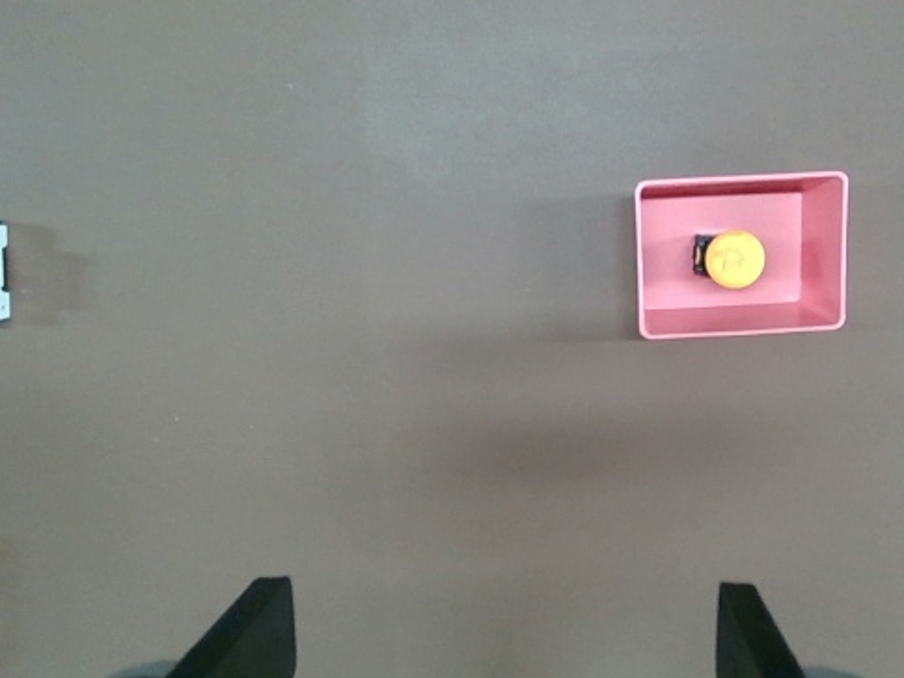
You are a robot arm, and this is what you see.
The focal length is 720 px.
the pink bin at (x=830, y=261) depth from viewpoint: 0.510 m
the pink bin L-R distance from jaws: 0.205 m to the right
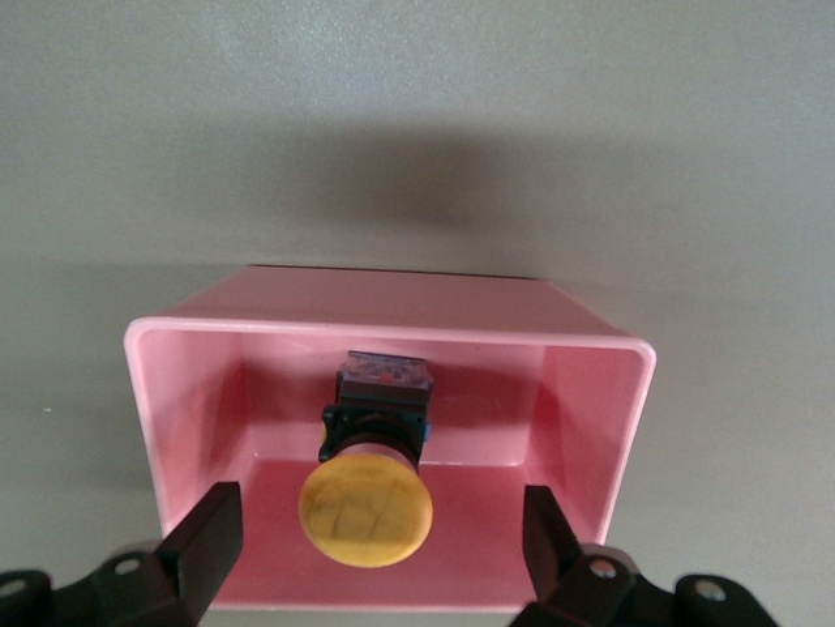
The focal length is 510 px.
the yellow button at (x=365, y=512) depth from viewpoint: 0.142 m
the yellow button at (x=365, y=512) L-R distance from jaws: 0.005 m to the left
